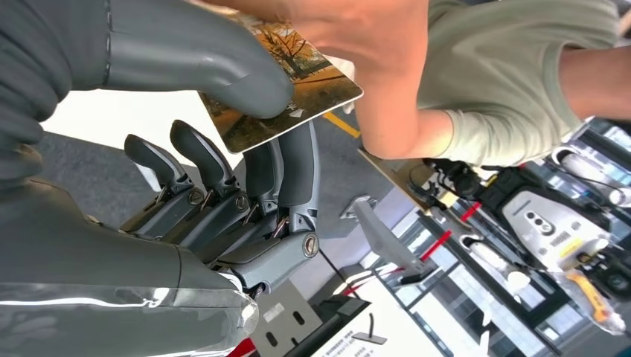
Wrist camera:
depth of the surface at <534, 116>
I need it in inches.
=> 20.2 inches
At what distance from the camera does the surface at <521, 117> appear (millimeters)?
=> 513 millimeters
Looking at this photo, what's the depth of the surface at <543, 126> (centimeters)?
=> 51.5 centimeters
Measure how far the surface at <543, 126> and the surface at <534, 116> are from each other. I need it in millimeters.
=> 23 millimeters
